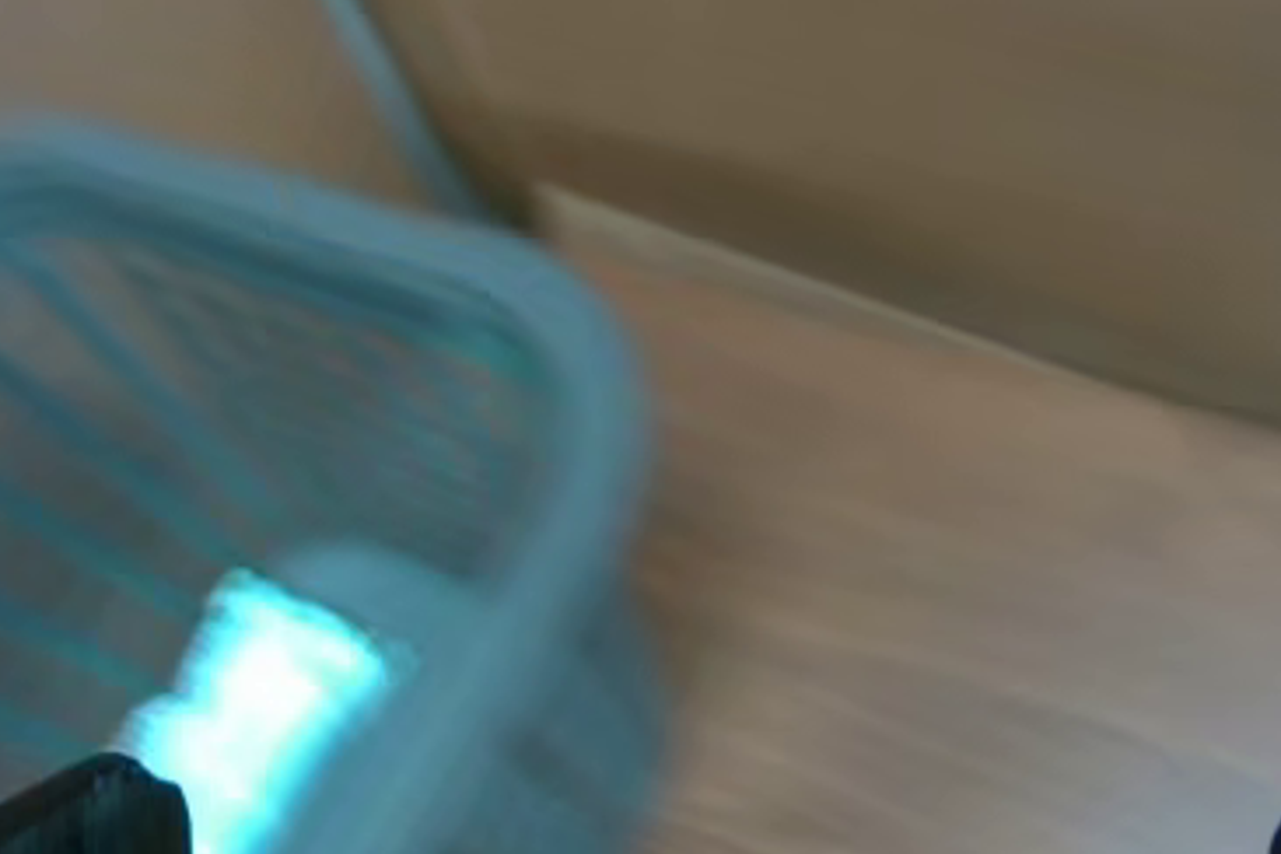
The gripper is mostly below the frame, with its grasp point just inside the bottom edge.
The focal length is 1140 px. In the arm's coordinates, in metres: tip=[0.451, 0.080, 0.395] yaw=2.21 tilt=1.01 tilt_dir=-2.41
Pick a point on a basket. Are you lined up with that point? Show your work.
Basket: at (537, 390)
Going straight down, the gripper lands: below the picture
Gap right in the picture ≈ -0.084 m
Gap up in the picture ≈ 0.172 m
Picture right, in the arm's axes = (cos(yaw), sin(yaw)) = (cos(2.21), sin(2.21)) = (-0.597, 0.803)
Picture up, in the arm's axes = (-sin(yaw), cos(yaw)) = (-0.803, -0.597)
Move = gap right × picture right + gap up × picture up = -0.084 × (-0.597, 0.803) + 0.172 × (-0.803, -0.597) = (-0.088, -0.170) m
Goal = tip + move = (0.451, 0.080) + (-0.088, -0.170) = (0.363, -0.090) m
Distance to move = √((-0.088)² + (-0.170)²) = 0.191 m
Lined up (within 0.02 m)? 0.191 ≥ 0.02, so no
